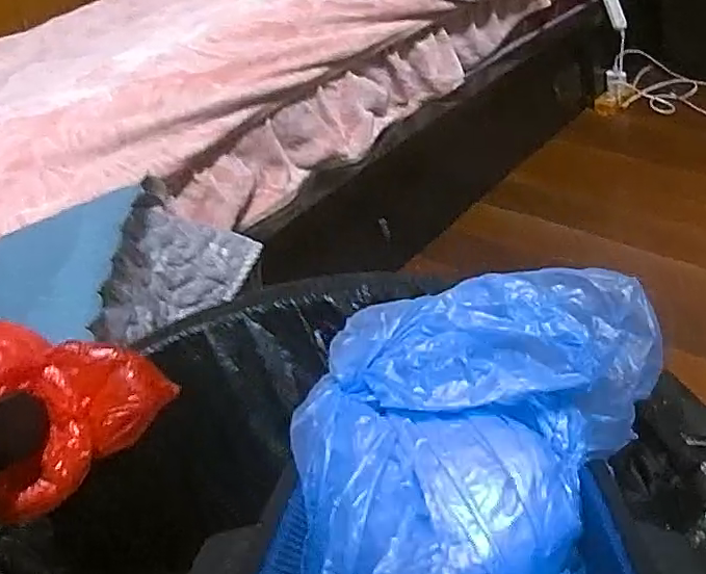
Along the camera's viewing axis, pixel (x=555, y=225) is 115.1 cm out.
Pixel (x=78, y=422) is at a depth of 16.1 cm.
Given pixel (x=171, y=551) and pixel (x=455, y=69), the farther one from the lens is pixel (x=455, y=69).
Pixel (x=593, y=390) is at a depth of 11.1 cm.
The depth of pixel (x=463, y=268) is 112.8 cm.
